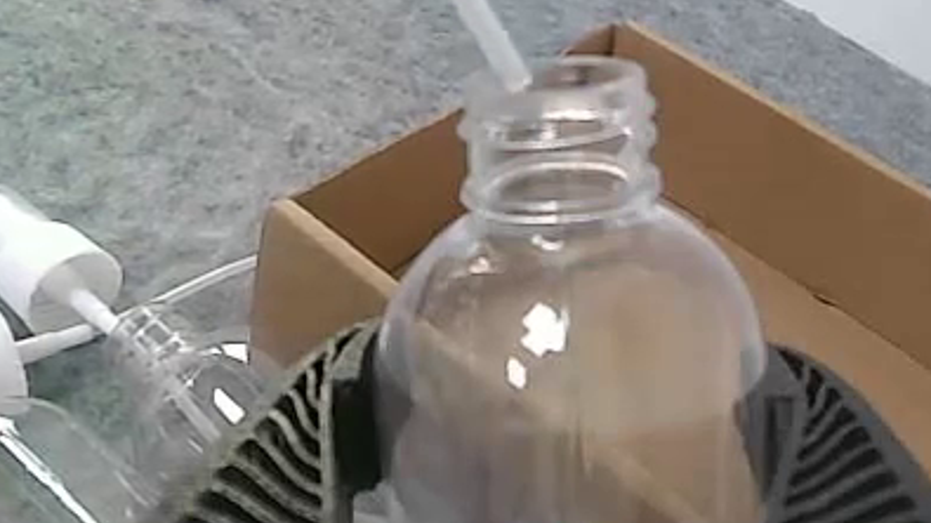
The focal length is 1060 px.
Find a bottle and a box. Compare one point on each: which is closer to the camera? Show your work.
Bottle: at (571, 349), depth ≈ 10.7 cm
Box: at (870, 274), depth ≈ 32.8 cm
Compare the depths: 10.7 < 32.8
Closer: bottle
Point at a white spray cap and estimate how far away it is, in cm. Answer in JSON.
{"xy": [38, 260], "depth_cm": 25.1}
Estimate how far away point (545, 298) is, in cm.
11.0
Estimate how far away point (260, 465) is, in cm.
9.9
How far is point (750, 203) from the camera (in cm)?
34.1
